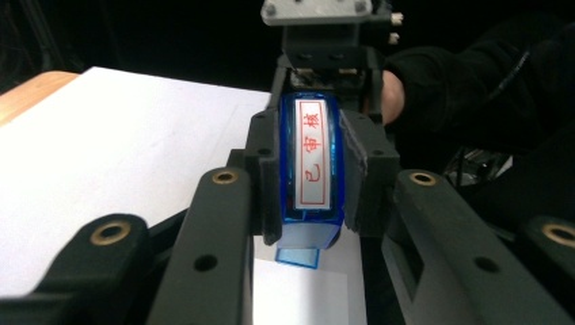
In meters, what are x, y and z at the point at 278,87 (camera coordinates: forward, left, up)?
(0.198, 0.006, 0.051)

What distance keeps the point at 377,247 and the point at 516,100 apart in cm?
24.7

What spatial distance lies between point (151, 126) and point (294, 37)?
0.35m

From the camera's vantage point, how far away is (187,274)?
5.2 centimetres

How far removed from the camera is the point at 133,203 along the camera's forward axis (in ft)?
1.09

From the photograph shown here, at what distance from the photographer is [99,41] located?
120.0 cm

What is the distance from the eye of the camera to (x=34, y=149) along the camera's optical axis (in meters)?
0.38

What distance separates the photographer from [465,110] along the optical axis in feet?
1.04

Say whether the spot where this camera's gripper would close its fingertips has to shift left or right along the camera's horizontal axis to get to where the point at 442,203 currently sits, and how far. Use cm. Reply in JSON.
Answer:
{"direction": "right", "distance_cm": 3.2}

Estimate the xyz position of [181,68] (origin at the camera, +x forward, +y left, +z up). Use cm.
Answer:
(115.5, 41.9, 37.2)

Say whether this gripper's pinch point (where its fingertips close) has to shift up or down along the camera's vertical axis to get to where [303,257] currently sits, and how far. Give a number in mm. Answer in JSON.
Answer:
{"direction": "down", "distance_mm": 45}

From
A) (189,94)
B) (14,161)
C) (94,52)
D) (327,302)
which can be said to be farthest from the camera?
(94,52)

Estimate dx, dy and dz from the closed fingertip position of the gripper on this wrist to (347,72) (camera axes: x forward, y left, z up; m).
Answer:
(0.076, -0.033, 0.052)

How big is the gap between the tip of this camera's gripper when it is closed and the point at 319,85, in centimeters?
9.1

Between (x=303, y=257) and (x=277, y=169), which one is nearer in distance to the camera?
(x=277, y=169)

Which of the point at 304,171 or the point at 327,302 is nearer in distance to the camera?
the point at 304,171

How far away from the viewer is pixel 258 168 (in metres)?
0.08

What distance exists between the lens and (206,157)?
0.40m

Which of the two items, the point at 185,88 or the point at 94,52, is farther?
the point at 94,52

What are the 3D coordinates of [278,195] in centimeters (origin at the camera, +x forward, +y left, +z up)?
(8.8, 0.3, -1.0)

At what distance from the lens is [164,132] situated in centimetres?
43.6

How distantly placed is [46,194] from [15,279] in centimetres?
10.4

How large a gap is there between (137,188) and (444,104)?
1.159ft

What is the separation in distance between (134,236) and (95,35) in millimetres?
1454

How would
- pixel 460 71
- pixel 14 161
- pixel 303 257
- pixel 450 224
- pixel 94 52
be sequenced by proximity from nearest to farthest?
pixel 450 224
pixel 303 257
pixel 460 71
pixel 14 161
pixel 94 52

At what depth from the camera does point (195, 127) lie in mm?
452

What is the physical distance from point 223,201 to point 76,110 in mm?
508
